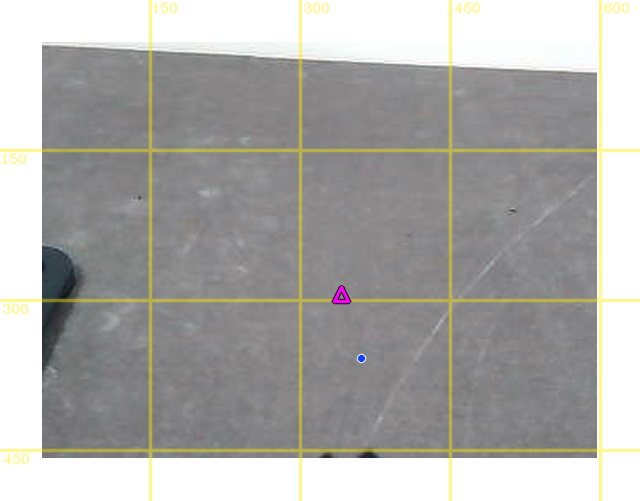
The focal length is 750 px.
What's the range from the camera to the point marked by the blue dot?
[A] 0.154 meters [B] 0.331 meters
B
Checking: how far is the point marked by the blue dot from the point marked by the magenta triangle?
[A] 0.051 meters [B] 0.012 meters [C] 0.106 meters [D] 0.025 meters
A
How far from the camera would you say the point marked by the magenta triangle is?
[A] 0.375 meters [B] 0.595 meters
A
